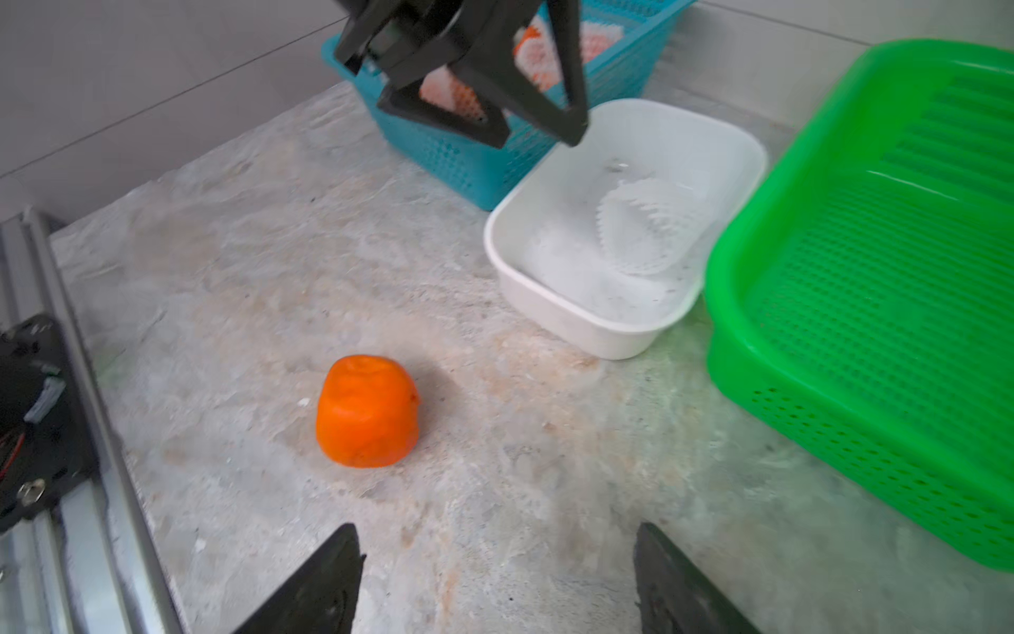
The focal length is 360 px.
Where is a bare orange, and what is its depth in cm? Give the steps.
Location: (366, 411)
Edges: (317, 410), (417, 413)
Size in pixels = √((417 − 317)² + (413 − 410)²) = 100 px
Physical size ≈ 6.3 cm
Distance = focal length × physical size / size in pixels = 360 × 6.3 / 100 = 22.7 cm
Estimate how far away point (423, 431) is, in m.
0.283
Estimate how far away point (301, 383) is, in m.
0.313
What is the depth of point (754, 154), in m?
0.303
